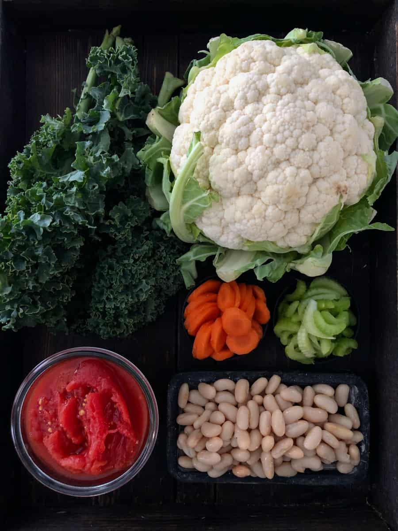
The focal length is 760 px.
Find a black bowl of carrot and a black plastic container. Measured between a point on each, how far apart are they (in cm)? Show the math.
Black bowl of carrot: pixel (225, 318), depth ≈ 57.6 cm
Black plastic container: pixel (289, 380), depth ≈ 59.2 cm
Difference in the image plane ≈ 7.1 cm
Depth difference = 59.2 - 57.6 = 1.6 cm
Distance = √(difference in the image plane² + depth difference²) = √(7.1² + 1.6²) = 7.3 cm
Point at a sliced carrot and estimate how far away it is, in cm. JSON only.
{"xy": [203, 342], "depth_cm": 58.0}
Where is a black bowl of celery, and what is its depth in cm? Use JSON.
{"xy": [316, 321], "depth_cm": 57.4}
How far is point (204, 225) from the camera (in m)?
0.555
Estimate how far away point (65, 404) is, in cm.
54.6
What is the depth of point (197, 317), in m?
0.582
